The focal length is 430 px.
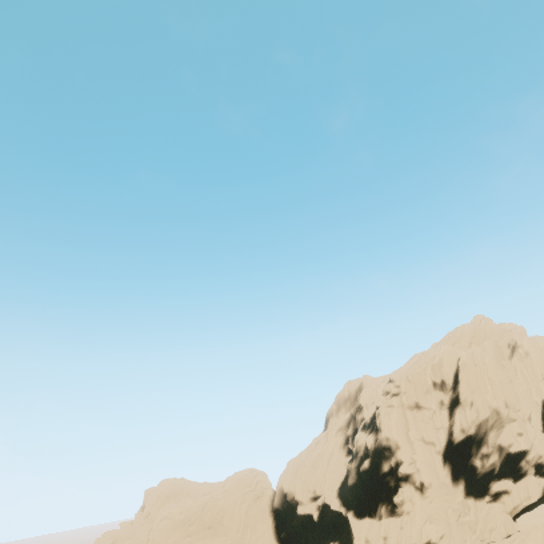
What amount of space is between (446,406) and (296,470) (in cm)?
2969

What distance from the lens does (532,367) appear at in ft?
192

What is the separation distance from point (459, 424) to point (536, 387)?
1947 cm

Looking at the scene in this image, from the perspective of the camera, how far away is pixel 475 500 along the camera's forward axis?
49.7m

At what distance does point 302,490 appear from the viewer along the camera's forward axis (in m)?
63.3

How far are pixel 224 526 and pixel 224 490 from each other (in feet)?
26.0

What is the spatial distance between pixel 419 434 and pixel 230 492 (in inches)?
1600

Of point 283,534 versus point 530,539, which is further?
point 283,534

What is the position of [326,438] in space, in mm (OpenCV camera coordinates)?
(9424, 29099, 70177)

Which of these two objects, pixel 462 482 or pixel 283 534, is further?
pixel 283 534

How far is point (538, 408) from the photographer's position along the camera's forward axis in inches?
2214

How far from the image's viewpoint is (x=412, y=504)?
45399mm

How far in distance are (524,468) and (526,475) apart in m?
1.25

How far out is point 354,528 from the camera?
4909 cm

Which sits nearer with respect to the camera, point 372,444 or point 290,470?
point 372,444

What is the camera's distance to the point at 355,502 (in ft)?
168

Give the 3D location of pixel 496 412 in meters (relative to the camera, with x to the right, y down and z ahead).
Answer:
(26.73, 17.06, 47.85)

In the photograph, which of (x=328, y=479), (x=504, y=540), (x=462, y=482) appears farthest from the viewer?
(x=328, y=479)

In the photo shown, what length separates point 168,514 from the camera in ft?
219

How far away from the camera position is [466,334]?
2746 inches

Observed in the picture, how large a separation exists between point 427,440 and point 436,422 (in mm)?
2528

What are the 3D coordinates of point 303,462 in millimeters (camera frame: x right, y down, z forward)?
(5390, 32384, 68188)

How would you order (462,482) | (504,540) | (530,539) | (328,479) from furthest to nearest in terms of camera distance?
(328,479) > (462,482) > (504,540) > (530,539)
